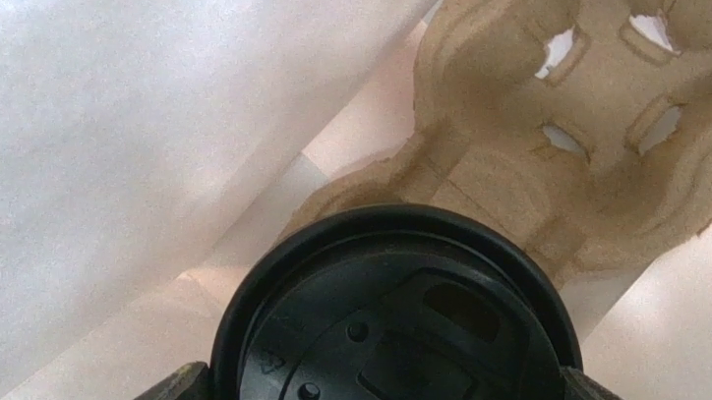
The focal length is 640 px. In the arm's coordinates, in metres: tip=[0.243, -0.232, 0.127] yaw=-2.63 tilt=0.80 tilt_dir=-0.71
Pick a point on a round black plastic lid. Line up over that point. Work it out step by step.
Round black plastic lid: at (391, 385)
Spot straight below the gripper: (383, 375)
Offset right in the picture ~ 0.006 m
Offset up in the picture ~ 0.000 m
Picture right, in the arm's axes = (cos(yaw), sin(yaw)) = (cos(-2.63), sin(-2.63)) = (-0.872, -0.490)
Picture up, in the arm's axes = (-sin(yaw), cos(yaw)) = (0.490, -0.872)
Move = offset right * picture right + offset up * picture up = 0.006 * (-0.872, -0.490) + 0.000 * (0.490, -0.872) = (-0.005, -0.003) m
Target = tip + move = (0.243, -0.232) + (-0.005, -0.003) = (0.238, -0.235) m
Length of the move = sqrt((-0.005)**2 + (-0.003)**2) = 0.006 m
Lined up before moving (within 0.02 m)? 0.006 < 0.02, so yes
